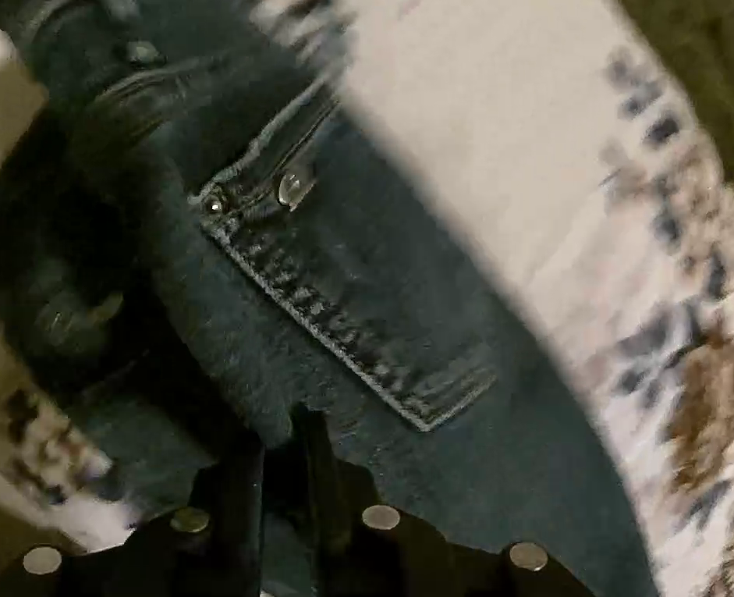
How far does the camera sit from the spot at (629, 370) (m)? About 0.280 metres
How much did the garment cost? Can't tell from the photo.
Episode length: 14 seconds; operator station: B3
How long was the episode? The episode was 14 seconds long.
What's the depth to the spot at (685, 395) (m)? About 0.303 metres
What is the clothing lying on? Pale fabric with a blue and brown pattern.
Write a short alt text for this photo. A close-up of a dark blue denim garment with a stitched pocket, with black gripper jaws at the bottom edge.
Quick one: the spot at (271, 5) nearer the lens than the spot at (525, 228)? True or false? True
Say the depth of the patterned bedspread at (469, 26). Use m. About 0.227 metres
